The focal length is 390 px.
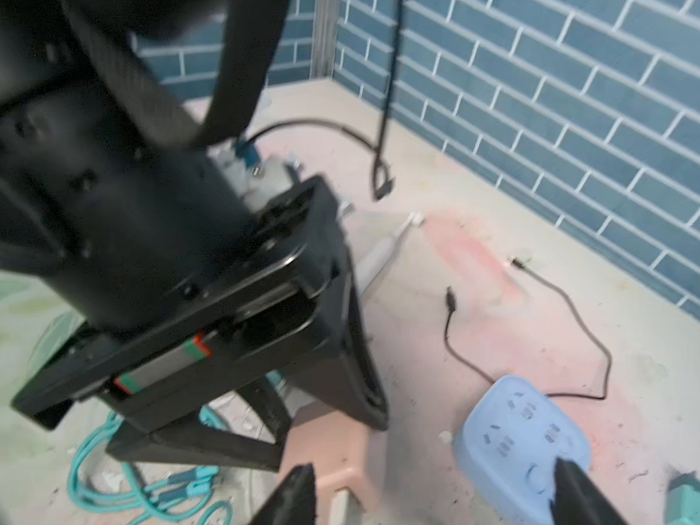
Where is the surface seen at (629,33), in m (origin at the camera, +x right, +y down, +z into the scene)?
(0.360, -0.277, 0.445)

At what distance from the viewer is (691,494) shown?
29.4 centimetres

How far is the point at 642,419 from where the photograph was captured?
1.216 ft

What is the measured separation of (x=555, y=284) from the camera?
500 mm

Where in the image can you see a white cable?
[344,517]

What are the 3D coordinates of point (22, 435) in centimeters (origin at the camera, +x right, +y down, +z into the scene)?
(-21.3, 10.7, 31.1)

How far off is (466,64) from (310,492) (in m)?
0.670

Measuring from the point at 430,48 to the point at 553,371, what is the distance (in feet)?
1.743

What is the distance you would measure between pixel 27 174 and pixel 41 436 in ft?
0.896

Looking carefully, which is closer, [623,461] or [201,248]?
[201,248]

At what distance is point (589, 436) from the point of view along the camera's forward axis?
0.350 metres

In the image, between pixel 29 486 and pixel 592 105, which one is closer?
pixel 29 486

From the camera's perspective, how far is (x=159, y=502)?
285 millimetres

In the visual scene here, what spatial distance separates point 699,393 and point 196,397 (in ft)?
1.792

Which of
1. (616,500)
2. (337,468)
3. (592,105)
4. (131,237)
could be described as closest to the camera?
(616,500)

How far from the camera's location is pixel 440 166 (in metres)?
0.674

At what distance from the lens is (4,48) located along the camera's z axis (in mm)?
99

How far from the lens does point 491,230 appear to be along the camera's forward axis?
1.850 ft
